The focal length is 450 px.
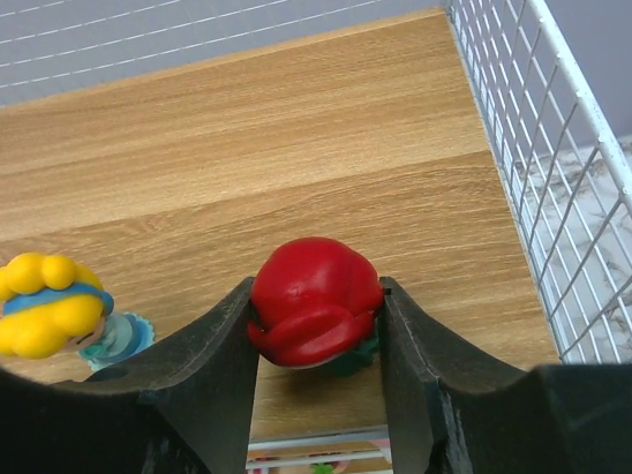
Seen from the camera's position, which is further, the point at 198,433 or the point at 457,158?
the point at 457,158

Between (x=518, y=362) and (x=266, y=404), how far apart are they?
0.265 ft

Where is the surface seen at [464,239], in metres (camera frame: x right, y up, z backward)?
(0.053, -0.001, -0.159)

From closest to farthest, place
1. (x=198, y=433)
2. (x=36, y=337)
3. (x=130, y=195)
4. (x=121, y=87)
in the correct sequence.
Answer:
(x=198, y=433) → (x=36, y=337) → (x=130, y=195) → (x=121, y=87)

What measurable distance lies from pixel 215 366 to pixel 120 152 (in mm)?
163

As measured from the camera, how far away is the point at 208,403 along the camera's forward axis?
0.091 m

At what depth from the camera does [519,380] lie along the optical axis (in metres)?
0.039

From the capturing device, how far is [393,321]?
10.9 centimetres

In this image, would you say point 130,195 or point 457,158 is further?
point 130,195

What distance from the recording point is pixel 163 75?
0.245 metres

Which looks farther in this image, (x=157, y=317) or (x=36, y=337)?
(x=157, y=317)

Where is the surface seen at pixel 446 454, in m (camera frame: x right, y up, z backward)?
(0.018, -0.030, -0.063)

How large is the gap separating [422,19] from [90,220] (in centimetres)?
18.4

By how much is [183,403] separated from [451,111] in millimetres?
157

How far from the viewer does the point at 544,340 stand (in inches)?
5.39

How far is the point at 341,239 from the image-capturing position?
171 millimetres

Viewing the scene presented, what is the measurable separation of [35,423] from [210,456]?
0.177 feet

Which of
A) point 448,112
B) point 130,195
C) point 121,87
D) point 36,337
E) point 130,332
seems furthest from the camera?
point 121,87

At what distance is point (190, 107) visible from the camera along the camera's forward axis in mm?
227

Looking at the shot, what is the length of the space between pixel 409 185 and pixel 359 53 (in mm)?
82

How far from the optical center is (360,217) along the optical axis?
0.569 ft

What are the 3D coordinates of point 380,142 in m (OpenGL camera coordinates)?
(0.027, 0.040, -0.188)

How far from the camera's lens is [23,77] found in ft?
0.831
